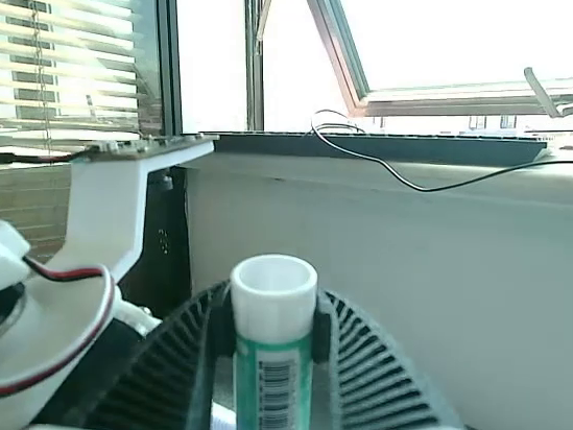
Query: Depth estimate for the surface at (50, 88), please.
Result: 67.1 cm.
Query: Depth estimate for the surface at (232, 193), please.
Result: 68.8 cm.
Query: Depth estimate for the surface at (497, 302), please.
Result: 44.4 cm.
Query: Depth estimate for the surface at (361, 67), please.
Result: 96.8 cm.
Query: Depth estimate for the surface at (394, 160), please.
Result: 48.7 cm.
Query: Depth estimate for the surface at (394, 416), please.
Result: 8.3 cm.
